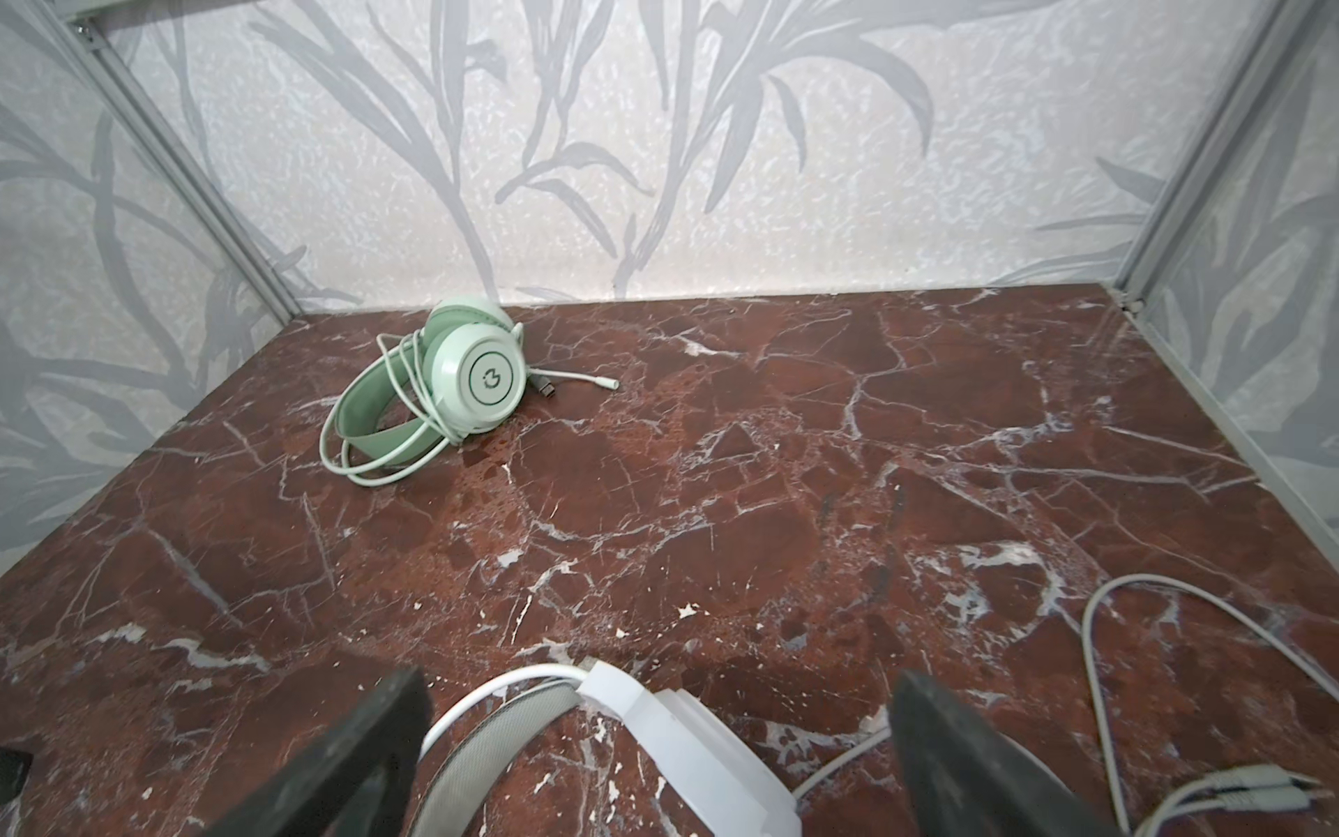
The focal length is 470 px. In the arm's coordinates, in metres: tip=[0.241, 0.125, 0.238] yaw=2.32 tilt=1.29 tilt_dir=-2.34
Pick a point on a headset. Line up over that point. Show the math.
Headset: pixel (462, 367)
Where the gripper would land: (710, 827)
Offset right in the image ≈ -0.204 m
Offset up in the image ≈ 0.326 m
Image right, in the arm's axes = (cos(yaw), sin(yaw)) = (cos(2.32), sin(2.32)) = (-0.681, 0.732)
Image up, in the arm's axes = (-sin(yaw), cos(yaw)) = (-0.732, -0.681)
Move = offset right * image right + offset up * image up = -0.204 * (-0.681, 0.732) + 0.326 * (-0.732, -0.681) = (-0.100, -0.371) m
Goal = tip + move = (0.241, 0.125) + (-0.100, -0.371) = (0.141, -0.246) m
Distance to move = sqrt((-0.100)^2 + (-0.371)^2) = 0.384 m
Already lined up (within 0.02 m)? 0.384 >= 0.02, so no
